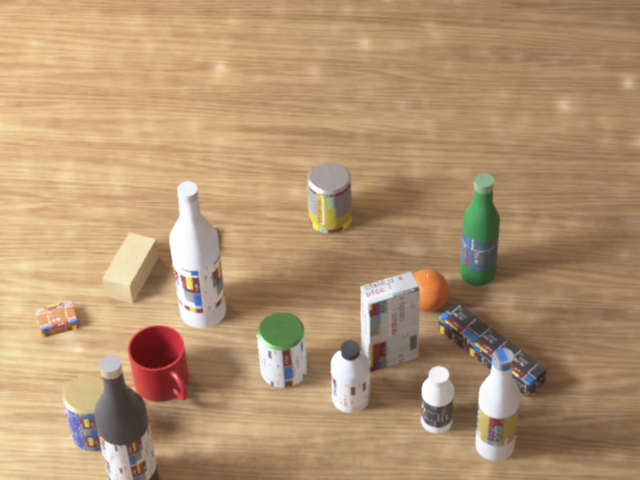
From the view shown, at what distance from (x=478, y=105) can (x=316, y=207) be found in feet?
1.401

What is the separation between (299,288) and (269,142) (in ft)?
1.133

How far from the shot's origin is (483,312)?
2776 mm

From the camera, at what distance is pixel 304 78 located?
3146 mm

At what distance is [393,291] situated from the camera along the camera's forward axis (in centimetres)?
258.1

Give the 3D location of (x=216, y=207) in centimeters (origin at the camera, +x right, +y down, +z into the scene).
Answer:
(-18.2, -5.7, 294.3)

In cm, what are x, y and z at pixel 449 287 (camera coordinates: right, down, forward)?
(21.7, 8.0, 281.2)

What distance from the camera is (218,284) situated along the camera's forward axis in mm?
2713

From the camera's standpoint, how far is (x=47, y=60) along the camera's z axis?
3198mm

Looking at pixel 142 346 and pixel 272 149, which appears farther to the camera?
pixel 272 149

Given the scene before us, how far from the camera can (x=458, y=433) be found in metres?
2.622

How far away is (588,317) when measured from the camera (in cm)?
276.3

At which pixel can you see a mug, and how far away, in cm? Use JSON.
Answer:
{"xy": [159, 364], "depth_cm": 272.0}

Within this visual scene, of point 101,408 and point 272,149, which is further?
point 272,149

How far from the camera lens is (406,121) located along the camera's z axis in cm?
306.6

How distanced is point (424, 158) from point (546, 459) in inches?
26.00

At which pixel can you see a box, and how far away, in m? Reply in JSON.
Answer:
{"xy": [390, 321], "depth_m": 2.619}

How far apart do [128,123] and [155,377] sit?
24.98 inches

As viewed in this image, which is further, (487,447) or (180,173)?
(180,173)
